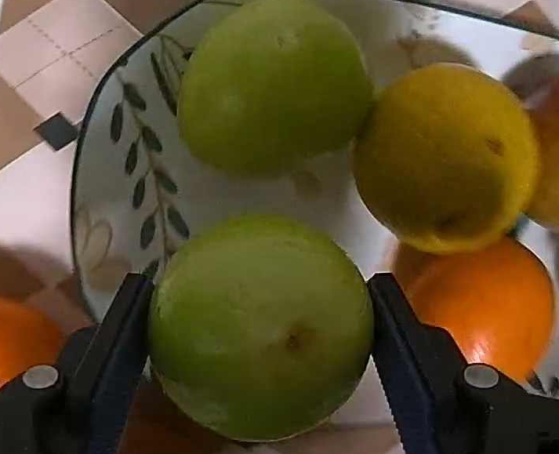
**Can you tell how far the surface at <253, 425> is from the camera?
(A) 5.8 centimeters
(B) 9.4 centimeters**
(B)

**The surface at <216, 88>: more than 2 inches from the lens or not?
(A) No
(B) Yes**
(B)

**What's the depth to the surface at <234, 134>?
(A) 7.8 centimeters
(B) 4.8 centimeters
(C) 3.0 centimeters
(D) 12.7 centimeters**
(D)

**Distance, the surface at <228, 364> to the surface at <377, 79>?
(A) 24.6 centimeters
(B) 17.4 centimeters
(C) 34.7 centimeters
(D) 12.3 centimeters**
(D)

